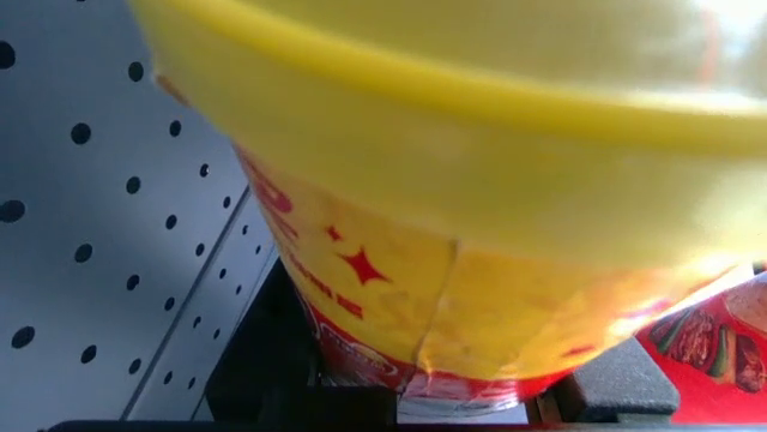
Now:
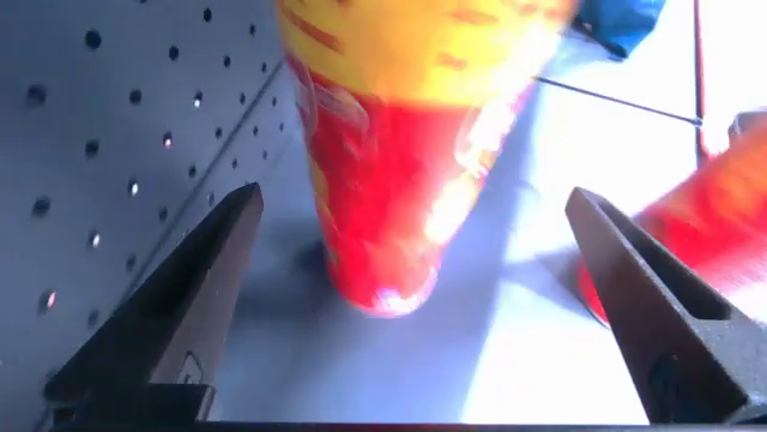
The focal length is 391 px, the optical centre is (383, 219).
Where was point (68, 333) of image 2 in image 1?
out of view
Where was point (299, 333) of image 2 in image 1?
out of view
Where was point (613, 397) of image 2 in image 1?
out of view
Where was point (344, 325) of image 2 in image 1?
out of view
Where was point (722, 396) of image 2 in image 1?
on the gripper
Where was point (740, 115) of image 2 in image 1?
out of view
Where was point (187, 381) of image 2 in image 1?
on the gripper
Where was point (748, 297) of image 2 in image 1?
out of view
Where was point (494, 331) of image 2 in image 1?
out of view
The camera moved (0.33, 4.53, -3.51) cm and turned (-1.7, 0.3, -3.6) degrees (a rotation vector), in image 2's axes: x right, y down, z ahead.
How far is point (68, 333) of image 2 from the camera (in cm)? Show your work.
In image 1: out of view, so can't triangulate
Depth by eye ≈ 15.1 cm
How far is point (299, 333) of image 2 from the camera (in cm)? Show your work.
In image 1: out of view, so can't triangulate
Depth by eye ≈ 21.6 cm
